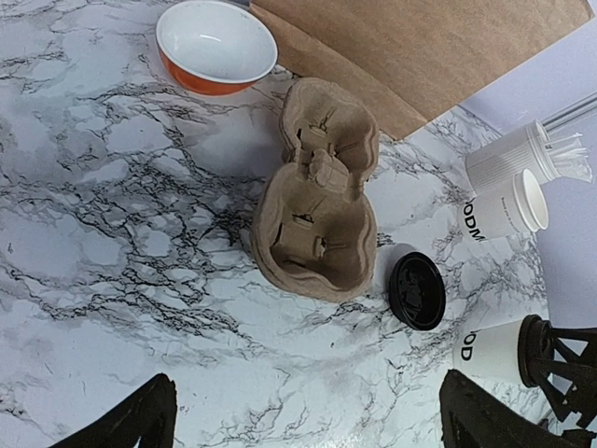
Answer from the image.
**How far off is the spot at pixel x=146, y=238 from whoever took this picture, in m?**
Around 0.224 metres.

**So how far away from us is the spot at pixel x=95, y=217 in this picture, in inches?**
8.1 inches or so.

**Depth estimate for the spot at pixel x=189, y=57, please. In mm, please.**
I'd estimate 265 millimetres.

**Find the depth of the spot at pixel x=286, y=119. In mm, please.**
The camera is 257 millimetres from the spot at pixel x=286, y=119.

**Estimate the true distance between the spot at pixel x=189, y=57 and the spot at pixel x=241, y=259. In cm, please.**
About 20.4 centimetres.

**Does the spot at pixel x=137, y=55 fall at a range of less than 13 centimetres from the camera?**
No

